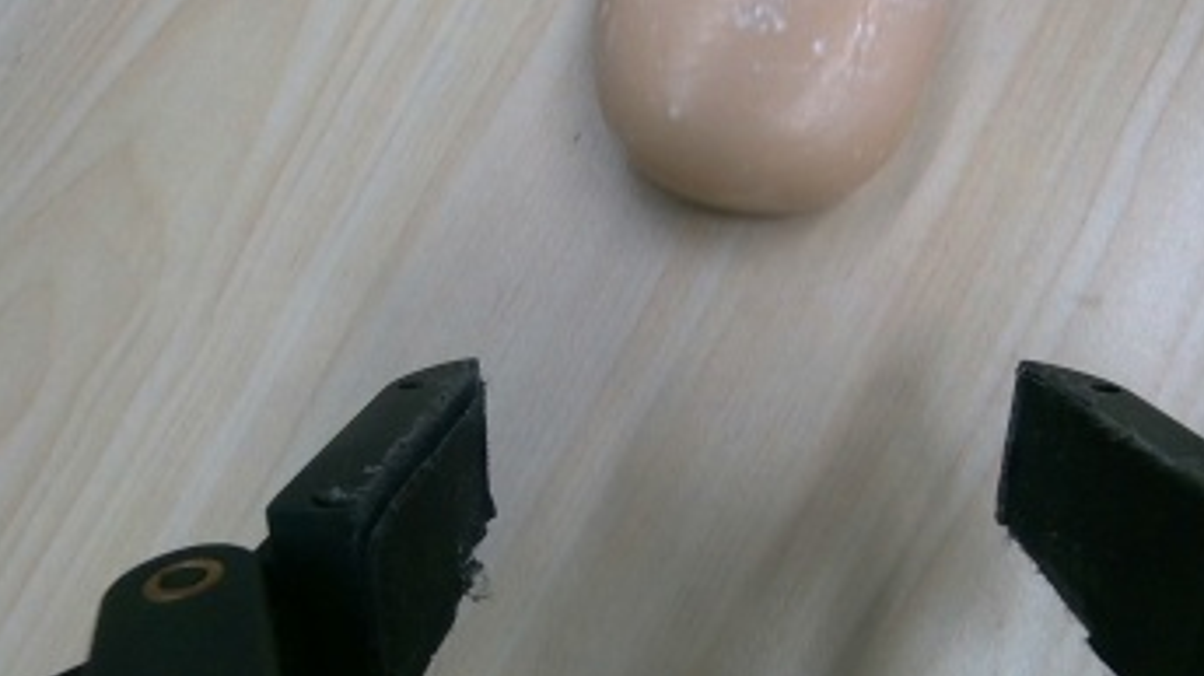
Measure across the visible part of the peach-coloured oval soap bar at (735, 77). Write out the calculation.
Physical span ≈ 5.2 cm
Edges: (600, 77), (925, 77)
Span in the image = 925 - 600 = 325 px
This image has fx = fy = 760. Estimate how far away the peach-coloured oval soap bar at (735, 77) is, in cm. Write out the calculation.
Distance = focal length * physical span / span in the image = 760 * 5.2 / 325 = 12.2 cm
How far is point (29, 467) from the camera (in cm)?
14.3
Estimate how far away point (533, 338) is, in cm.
13.8
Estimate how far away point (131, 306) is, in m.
0.146
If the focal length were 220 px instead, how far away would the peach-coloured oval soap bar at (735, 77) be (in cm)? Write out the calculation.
Distance = focal length * physical span / span in the image = 220 * 5.2 / 325 = 3.5 cm
